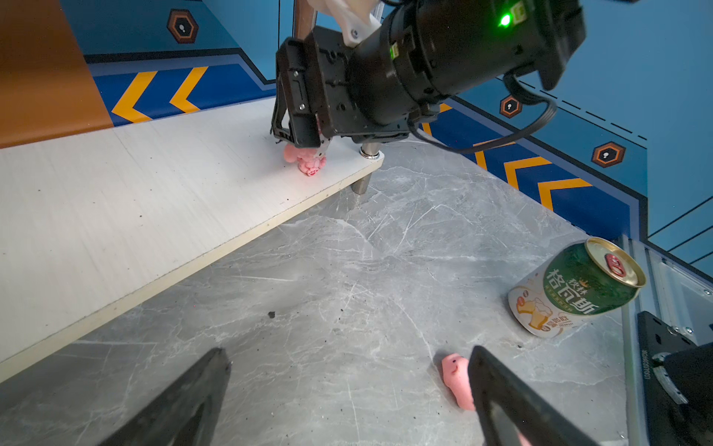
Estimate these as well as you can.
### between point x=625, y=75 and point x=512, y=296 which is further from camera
point x=625, y=75

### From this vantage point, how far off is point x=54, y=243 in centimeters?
18.3 centimeters

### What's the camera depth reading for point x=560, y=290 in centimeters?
25.9 centimeters

